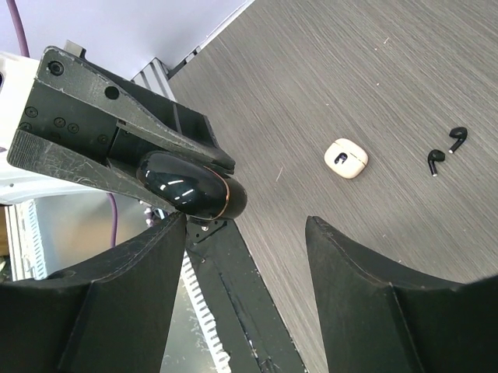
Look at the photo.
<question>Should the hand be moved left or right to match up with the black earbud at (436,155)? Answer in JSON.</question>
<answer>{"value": "right"}</answer>
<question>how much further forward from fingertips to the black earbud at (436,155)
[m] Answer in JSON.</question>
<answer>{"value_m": 0.178}</answer>
